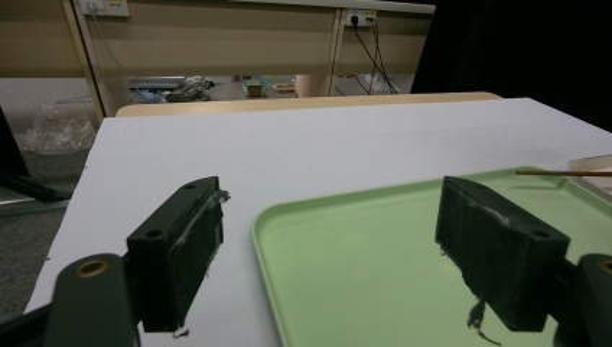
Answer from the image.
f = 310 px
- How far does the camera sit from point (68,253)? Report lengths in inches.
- Depth: 9.9 inches.
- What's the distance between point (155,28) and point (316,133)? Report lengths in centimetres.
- It's about 146.4 centimetres.
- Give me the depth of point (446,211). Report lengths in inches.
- Point (446,211) sits about 3.7 inches away.
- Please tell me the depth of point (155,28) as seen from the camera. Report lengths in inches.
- I'd estimate 59.9 inches.
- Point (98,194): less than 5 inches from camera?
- nope
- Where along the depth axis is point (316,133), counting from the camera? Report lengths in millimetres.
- That's 448 millimetres.
